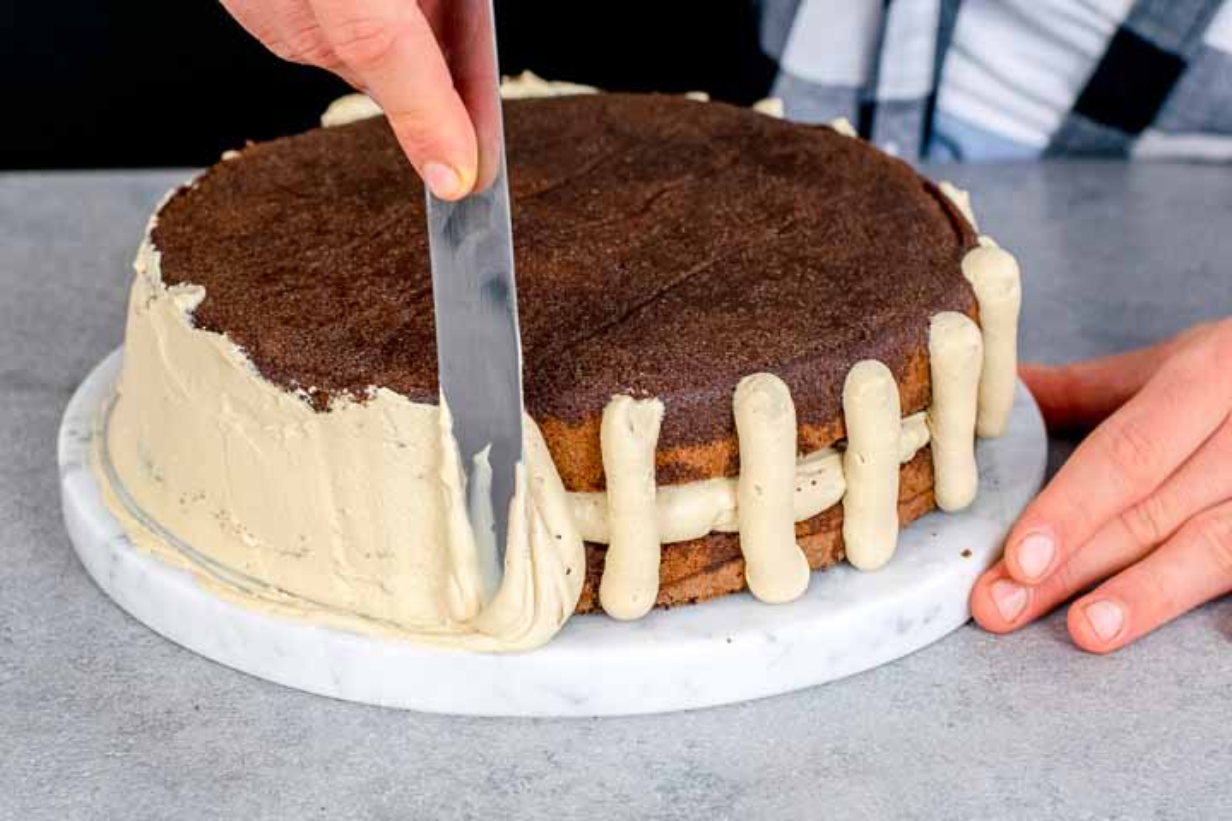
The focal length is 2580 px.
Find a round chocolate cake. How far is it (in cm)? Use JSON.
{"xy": [601, 286], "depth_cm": 76.8}
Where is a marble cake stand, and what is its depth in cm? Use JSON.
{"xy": [586, 645], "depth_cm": 73.6}
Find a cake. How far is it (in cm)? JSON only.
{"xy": [630, 368], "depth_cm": 73.1}
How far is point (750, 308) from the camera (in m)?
0.76
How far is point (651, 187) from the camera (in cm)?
83.6
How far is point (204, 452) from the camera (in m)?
0.77
